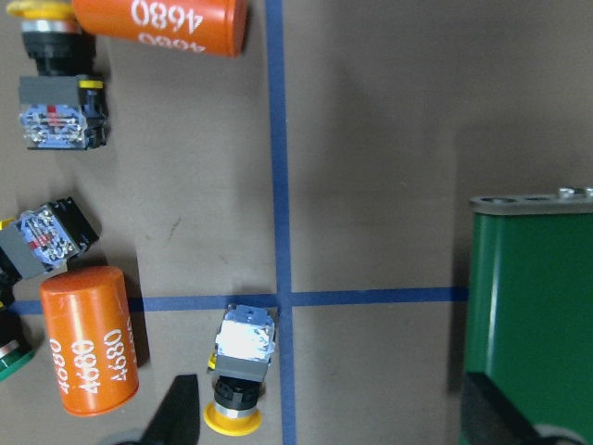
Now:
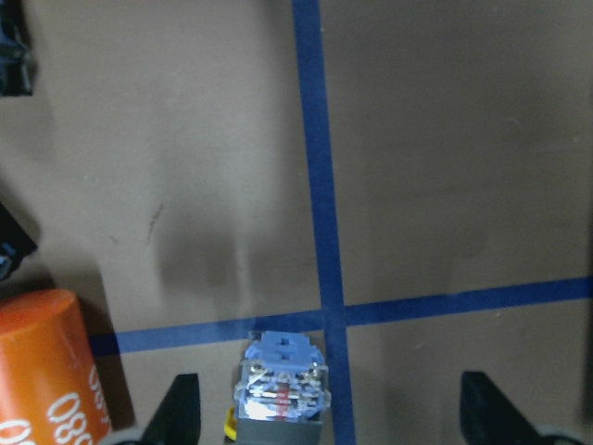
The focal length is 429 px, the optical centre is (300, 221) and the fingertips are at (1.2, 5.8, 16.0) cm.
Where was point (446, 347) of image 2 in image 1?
[356, 325]
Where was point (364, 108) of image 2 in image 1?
[311, 169]
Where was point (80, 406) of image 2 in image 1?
[121, 338]
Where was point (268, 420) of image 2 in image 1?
[235, 357]
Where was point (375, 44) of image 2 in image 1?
[319, 131]
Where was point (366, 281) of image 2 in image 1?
[306, 278]
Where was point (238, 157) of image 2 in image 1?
[230, 192]
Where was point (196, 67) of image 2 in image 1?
[207, 136]
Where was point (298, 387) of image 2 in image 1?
[255, 338]
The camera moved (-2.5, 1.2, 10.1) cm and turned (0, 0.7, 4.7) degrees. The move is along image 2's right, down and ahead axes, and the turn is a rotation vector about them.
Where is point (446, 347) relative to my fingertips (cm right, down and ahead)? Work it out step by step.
Match in image 1: (356, 325)
Lens distortion: small
With the camera's turn undone = (356, 325) rotated by (0, -0.7, -4.7) degrees = (359, 320)
Shift in x = 359 - 446 = -87 px
Pixels from centre = 359 - 300 = 59 px
Depth = (focal length · move right - pixels from centre · move ahead) / shift = (429 · (-2.5) - 59 · 10.1) / (-87) = (-1072.5 - 595.9) / (-87) = -1668.4 / (-87) = 19.2 cm
Right of the camera = (x - centre x) · depth / focal length = (446 - 300) · 19.2 / 429 = 6.5 cm
Down from the camera = (y - centre y) · depth / focal length = (347 - 221) · 19.2 / 429 = 5.6 cm
Offset = (right, down, depth) - fingertips = (6.5, 5.6, 19.2) - (1.2, 5.8, 16.0) = (5.3, -0.2, 3.2) cm
Between the fingers? no
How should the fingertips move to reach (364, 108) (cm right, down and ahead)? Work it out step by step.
Match in image 1: (311, 169)
Lens distortion: small
With the camera's turn undone = (311, 169) rotated by (0, -0.7, -4.7) degrees = (301, 168)
Shift in x = 301 - 364 = -63 px
Pixels from centre = 301 - 300 = 1 px
Depth = (focal length · move right - pixels from centre · move ahead) / shift = (429 · (-2.5) - 1 · 10.1) / (-63) = (-1072.5 - 10.1) / (-63) = -1082.6 / (-63) = 17.2 cm
Right of the camera = (x - centre x) · depth / focal length = (364 - 300) · 17.2 / 429 = 2.6 cm
Down from the camera = (y - centre y) · depth / focal length = (108 - 221) · 17.2 / 429 = -4.5 cm
Offset = (right, down, depth) - fingertips = (2.6, -4.5, 17.2) - (1.2, 5.8, 16.0) = (1.4, -10.3, 1.2) cm
Between the fingers? no
